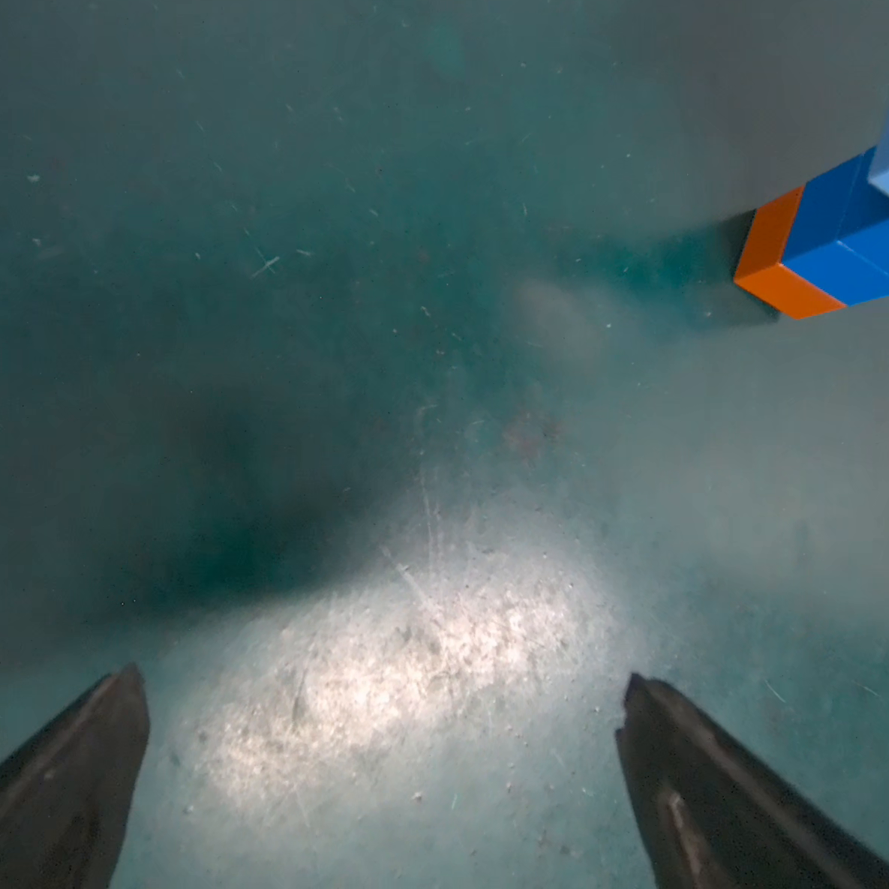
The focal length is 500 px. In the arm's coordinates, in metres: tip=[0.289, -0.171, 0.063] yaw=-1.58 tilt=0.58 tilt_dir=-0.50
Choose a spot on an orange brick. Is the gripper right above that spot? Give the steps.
Orange brick: pixel (764, 277)
Going straight down, the gripper lands at: (334, 620)
Offset right in the picture: about 0.153 m
Offset up in the picture: about 0.101 m
Picture right, in the arm's axes = (cos(yaw), sin(yaw)) = (cos(-1.58), sin(-1.58)) = (-0.009, -1.000)
Picture up, in the arm's axes = (-sin(yaw), cos(yaw)) = (1.000, -0.009)
Move = offset right * picture right + offset up * picture up = 0.153 * (-0.009, -1.000) + 0.101 * (1.000, -0.009) = (0.100, -0.154) m
Target = tip + move = (0.289, -0.171) + (0.100, -0.154) = (0.389, -0.325) m
Distance to move = sqrt(0.100^2 + (-0.154)^2) = 0.184 m
Lined up (within 0.02 m)? 0.184 >= 0.02, so no
